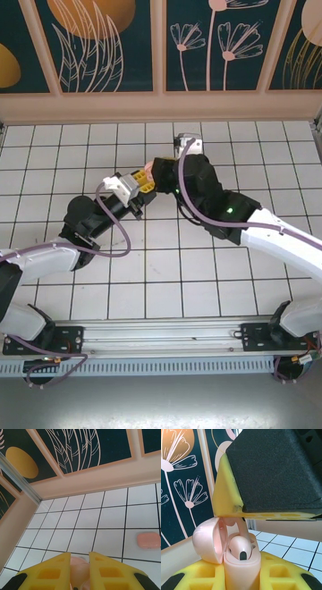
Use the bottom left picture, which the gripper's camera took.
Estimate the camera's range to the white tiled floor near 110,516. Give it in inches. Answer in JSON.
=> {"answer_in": 19.6}
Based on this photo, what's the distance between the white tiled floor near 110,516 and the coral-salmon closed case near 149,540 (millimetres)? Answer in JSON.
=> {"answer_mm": 165}
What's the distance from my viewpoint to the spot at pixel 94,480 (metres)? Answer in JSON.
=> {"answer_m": 0.618}
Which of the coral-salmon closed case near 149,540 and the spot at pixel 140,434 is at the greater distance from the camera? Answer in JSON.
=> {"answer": "spot at pixel 140,434"}
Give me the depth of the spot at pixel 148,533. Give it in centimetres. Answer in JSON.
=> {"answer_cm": 38.0}
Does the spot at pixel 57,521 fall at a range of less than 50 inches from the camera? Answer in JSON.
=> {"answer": true}
